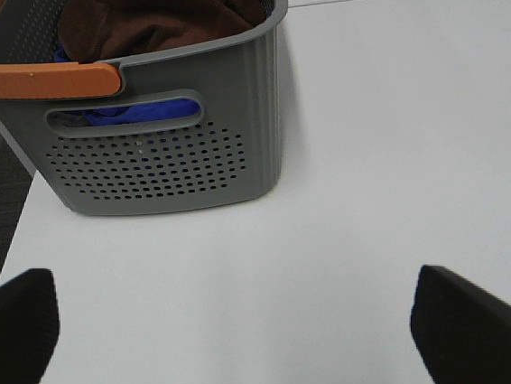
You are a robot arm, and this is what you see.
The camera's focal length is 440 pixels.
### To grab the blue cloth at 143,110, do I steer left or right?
left

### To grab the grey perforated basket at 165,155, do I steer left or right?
left

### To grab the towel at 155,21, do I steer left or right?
left

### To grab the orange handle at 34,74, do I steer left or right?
left

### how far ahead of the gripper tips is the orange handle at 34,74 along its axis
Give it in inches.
8

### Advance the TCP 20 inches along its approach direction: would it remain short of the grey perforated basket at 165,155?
No

